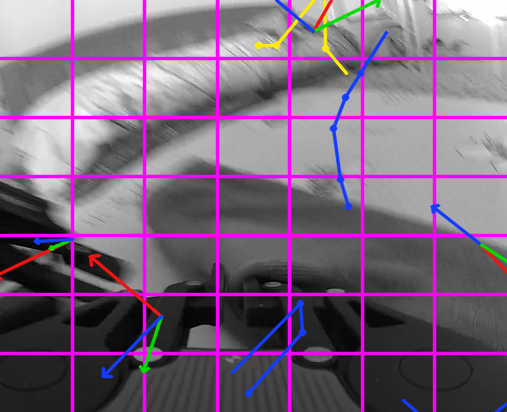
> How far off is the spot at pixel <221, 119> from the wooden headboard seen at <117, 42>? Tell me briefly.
Roughly 62.7 centimetres.
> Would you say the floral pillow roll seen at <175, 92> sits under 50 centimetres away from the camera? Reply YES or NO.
NO
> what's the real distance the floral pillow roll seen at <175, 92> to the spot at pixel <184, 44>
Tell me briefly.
Roughly 61.8 centimetres.
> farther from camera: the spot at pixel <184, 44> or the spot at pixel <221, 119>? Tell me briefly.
The spot at pixel <184, 44>.
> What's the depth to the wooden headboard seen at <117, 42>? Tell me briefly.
I'd say 95.8 centimetres.
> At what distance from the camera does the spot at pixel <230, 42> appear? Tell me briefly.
Looks like 93.2 centimetres.
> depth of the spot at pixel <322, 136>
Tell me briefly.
Depth: 57.6 centimetres.
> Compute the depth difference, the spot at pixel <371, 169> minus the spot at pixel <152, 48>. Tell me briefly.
About -64.8 centimetres.
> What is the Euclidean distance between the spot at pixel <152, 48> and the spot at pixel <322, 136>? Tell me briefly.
Best guess: 92.4 centimetres.
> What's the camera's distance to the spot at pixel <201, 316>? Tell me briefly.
Estimated at 8.9 centimetres.
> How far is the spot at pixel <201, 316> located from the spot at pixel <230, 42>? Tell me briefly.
Approximately 105.7 centimetres.
